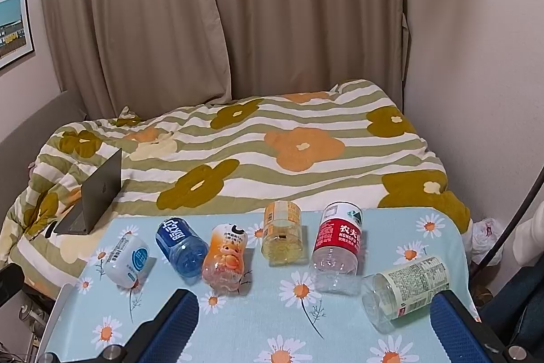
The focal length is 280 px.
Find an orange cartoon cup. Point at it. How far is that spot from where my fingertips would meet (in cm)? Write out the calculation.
Where the fingertips would meet: pixel (314, 290), depth ≈ 12.9 cm
Orange cartoon cup: pixel (222, 268), depth ≈ 34.6 cm
Ahead = object depth − fingertip depth = 34.6 − 12.9 = 21.7 cm
Right of the fingertips ≈ -11.9 cm
Down from the fingertips ≈ 3.4 cm
Straight-line distance = √(ahead² + right² + down²) = √(21.7² + (-11.9)² + 3.4²) = 25.0 cm
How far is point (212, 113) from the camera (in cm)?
130.0
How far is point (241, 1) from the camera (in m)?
1.087
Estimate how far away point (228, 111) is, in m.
1.292
